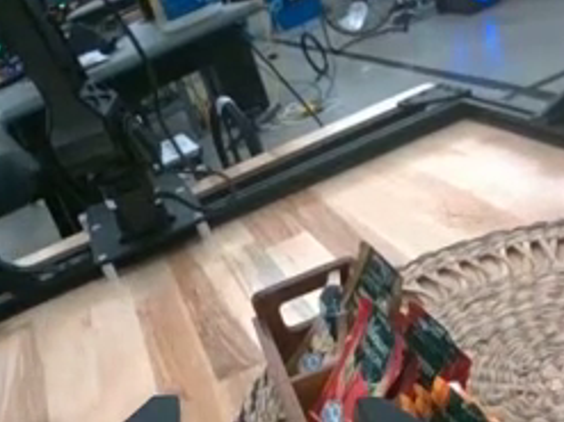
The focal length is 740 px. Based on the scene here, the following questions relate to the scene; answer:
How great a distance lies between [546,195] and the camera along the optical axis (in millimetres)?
611

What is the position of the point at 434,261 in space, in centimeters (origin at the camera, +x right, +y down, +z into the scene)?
(11.1, 3.9, 56.5)

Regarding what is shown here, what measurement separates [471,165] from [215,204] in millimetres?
263

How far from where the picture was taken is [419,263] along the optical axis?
22.40 inches

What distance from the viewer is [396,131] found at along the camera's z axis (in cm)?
82.8

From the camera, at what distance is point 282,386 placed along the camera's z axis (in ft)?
1.302

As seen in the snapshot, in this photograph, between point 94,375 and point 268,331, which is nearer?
point 268,331

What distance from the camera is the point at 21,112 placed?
1.108m

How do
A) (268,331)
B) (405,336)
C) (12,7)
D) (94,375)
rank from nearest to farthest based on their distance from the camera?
(405,336) → (268,331) → (94,375) → (12,7)

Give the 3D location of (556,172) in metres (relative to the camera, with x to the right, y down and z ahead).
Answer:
(0.222, -0.029, 0.643)

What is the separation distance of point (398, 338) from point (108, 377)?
0.301 metres

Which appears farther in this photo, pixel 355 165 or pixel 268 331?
pixel 355 165

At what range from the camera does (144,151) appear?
74.9 cm

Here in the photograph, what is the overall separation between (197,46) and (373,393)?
3.033 feet

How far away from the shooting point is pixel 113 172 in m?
0.748

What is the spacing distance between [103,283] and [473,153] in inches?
15.11

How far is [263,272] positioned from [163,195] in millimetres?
201

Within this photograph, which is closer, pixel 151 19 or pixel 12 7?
pixel 12 7

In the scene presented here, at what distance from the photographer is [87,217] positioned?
0.837m

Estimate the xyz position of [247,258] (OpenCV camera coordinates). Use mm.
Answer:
(-33, 45, 688)

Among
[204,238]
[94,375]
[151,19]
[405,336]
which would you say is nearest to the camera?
[405,336]

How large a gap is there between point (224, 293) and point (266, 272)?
0.041m

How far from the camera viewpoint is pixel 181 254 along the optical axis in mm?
753
